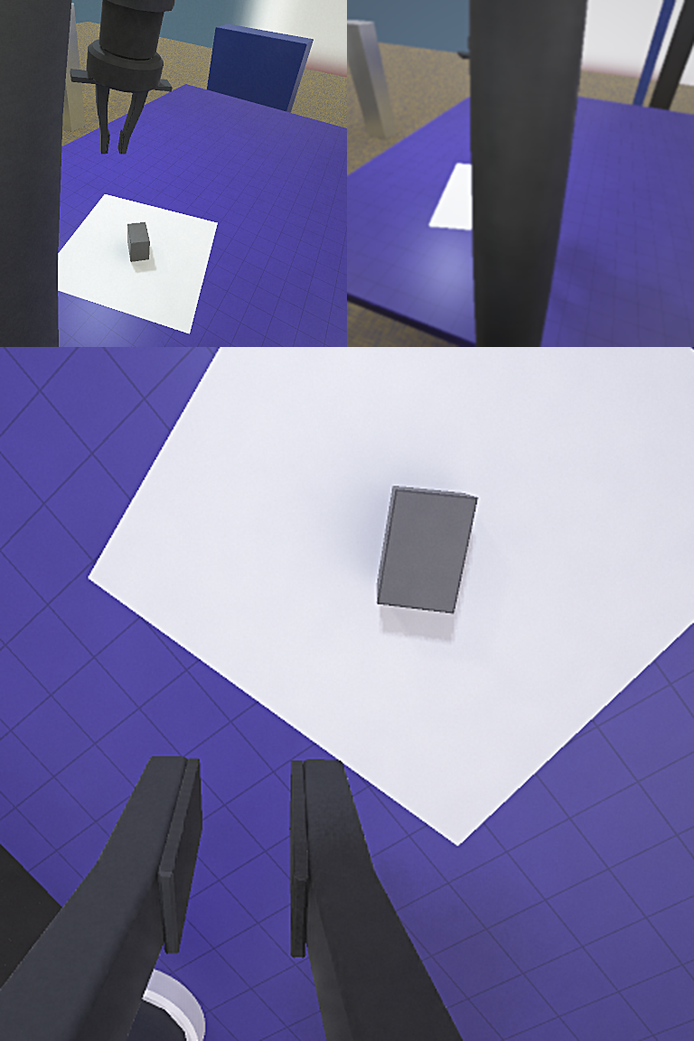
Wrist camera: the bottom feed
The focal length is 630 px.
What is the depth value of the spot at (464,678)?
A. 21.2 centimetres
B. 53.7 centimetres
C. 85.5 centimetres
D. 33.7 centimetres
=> D
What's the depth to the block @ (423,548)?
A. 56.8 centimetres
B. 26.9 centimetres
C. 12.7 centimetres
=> B
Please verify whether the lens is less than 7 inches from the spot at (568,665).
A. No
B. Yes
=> A
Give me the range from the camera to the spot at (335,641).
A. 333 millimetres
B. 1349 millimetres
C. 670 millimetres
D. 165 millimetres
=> A
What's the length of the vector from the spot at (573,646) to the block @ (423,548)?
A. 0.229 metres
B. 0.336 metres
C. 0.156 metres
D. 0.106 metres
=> D
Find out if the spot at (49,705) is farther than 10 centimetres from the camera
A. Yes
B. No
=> A
